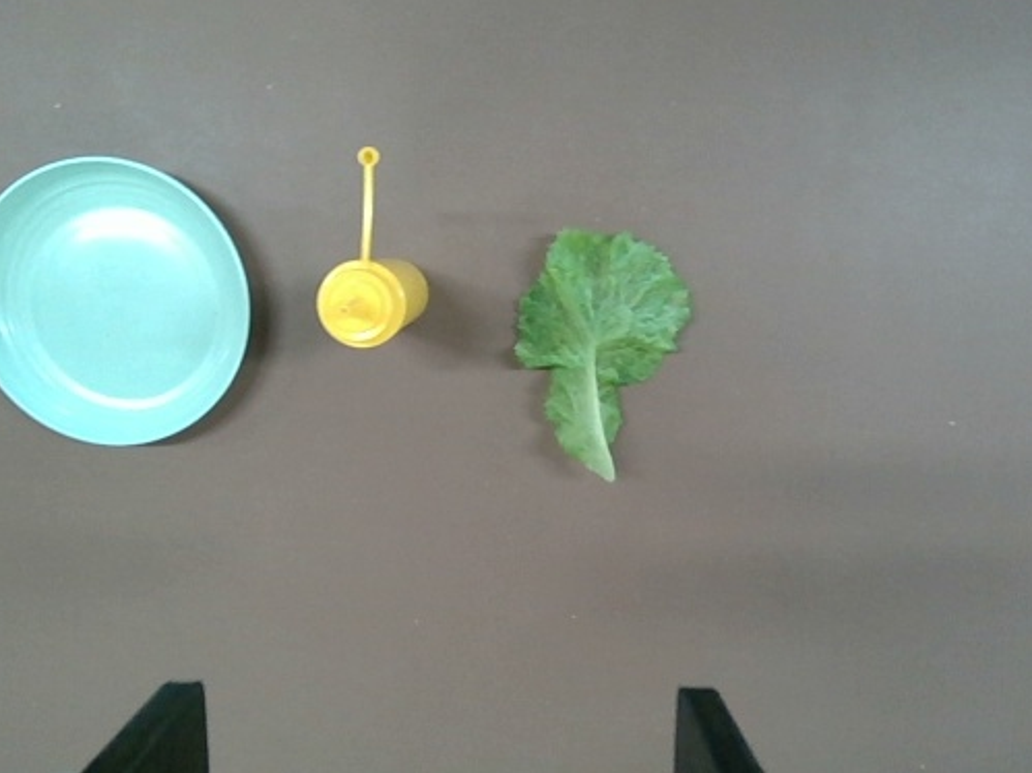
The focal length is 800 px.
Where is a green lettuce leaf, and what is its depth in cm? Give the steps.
Pixel: (604, 313)
Opposite edges: (551, 422), (640, 240)
Span in the image = √((640 − 551)² + (422 − 240)²) = 203 px
Physical span ≈ 14.2 cm
Depth = focal length × physical span ÷ span in the image = 800 × 14.2 ÷ 203 = 56.0 cm
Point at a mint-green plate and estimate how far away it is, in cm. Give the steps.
Pixel: (104, 275)
Opposite edges: (107, 158), (107, 443)
Span in the image = 443 − 158 = 285 px
Physical span ≈ 19.8 cm
Depth = focal length × physical span ÷ span in the image = 800 × 19.8 ÷ 285 = 55.6 cm
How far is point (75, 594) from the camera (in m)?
0.61
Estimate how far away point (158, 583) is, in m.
0.61
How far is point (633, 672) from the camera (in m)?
0.62
